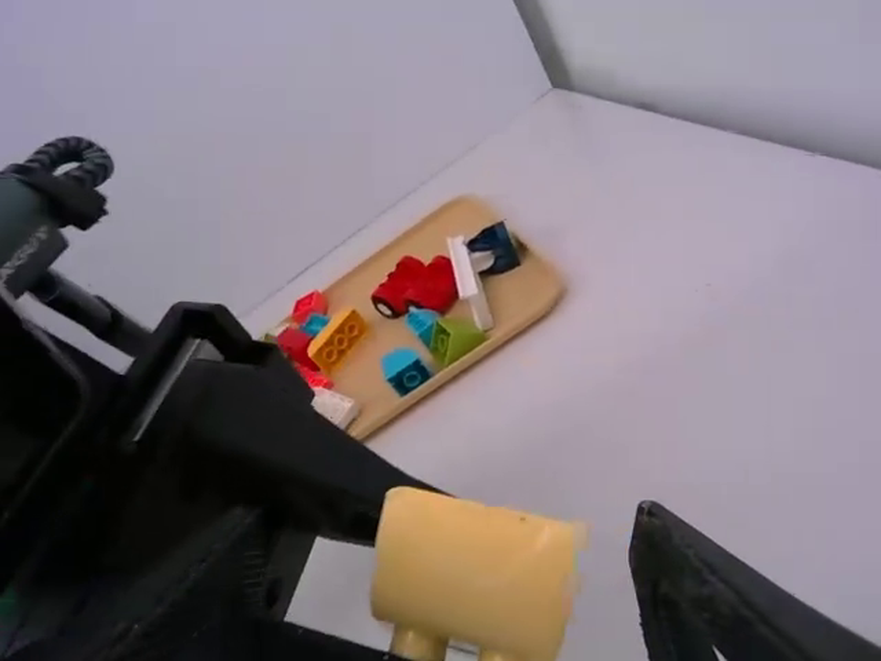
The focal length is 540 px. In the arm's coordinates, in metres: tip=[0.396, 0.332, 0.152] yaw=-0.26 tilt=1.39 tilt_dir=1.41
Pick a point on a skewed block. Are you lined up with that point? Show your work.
Skewed block: at (478, 574)
Where the gripper would land if it went straight down: (446, 534)
Gap right in the image ≈ 0.007 m
Gap up in the image ≈ -0.011 m
Image right, in the arm's axes = (cos(yaw), sin(yaw)) = (cos(-0.26), sin(-0.26)) = (0.966, -0.257)
Image up, in the arm's axes = (-sin(yaw), cos(yaw)) = (0.257, 0.966)
Move = gap right * image right + gap up * image up = 0.007 * (0.966, -0.257) + (-0.011) * (0.257, 0.966) = (0.004, -0.012) m
New position = tip + move = (0.396, 0.332) + (0.004, -0.012) = (0.400, 0.320) m
Length of the move = sqrt(0.004^2 + (-0.012)^2) = 0.013 m
Lined up (within 0.02 m)? 0.013 < 0.02, so yes
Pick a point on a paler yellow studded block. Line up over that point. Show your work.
Paler yellow studded block: at (347, 327)
Where the gripper would land if it went straight down: (446, 534)
Gap right in the image ≈ -0.192 m
Gap up in the image ≈ 0.362 m
Image right, in the arm's axes = (cos(yaw), sin(yaw)) = (cos(-0.26), sin(-0.26)) = (0.966, -0.257)
Image up, in the arm's axes = (-sin(yaw), cos(yaw)) = (0.257, 0.966)
Move = gap right * image right + gap up * image up = -0.192 * (0.966, -0.257) + 0.362 * (0.257, 0.966) = (-0.092, 0.399) m
New position = tip + move = (0.396, 0.332) + (-0.092, 0.399) = (0.304, 0.731) m
Length of the move = sqrt((-0.092)^2 + 0.399^2) = 0.409 m
Lined up already (within 0.02 m)? 0.409 >= 0.02, so no
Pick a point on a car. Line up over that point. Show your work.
Car: at (423, 285)
Where the gripper would land if it went straight down: (446, 534)
Gap right in the image ≈ -0.104 m
Gap up in the image ≈ 0.356 m
Image right, in the arm's axes = (cos(yaw), sin(yaw)) = (cos(-0.26), sin(-0.26)) = (0.966, -0.257)
Image up, in the arm's axes = (-sin(yaw), cos(yaw)) = (0.257, 0.966)
Move = gap right * image right + gap up * image up = -0.104 * (0.966, -0.257) + 0.356 * (0.257, 0.966) = (-0.009, 0.371) m
New position = tip + move = (0.396, 0.332) + (-0.009, 0.371) = (0.387, 0.703) m
Length of the move = sqrt((-0.009)^2 + 0.371^2) = 0.371 m
Lined up already (within 0.02 m)? 0.371 >= 0.02, so no
